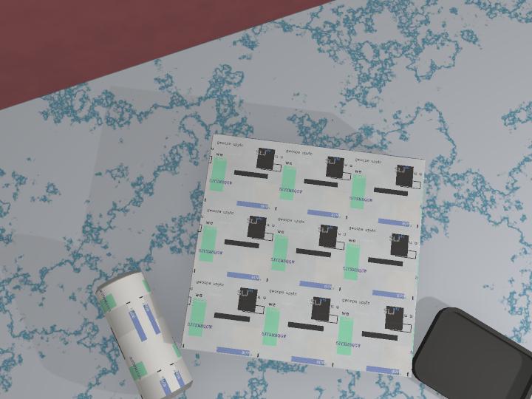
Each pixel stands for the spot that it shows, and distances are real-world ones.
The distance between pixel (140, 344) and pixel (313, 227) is 21.2 cm.
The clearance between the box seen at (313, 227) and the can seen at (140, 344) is 0.6 cm.
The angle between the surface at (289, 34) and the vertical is 90°.
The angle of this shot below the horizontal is 78°.
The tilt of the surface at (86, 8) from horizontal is 90°.
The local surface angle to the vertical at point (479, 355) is 90°.
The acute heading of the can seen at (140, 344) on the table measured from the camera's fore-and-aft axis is 32°.
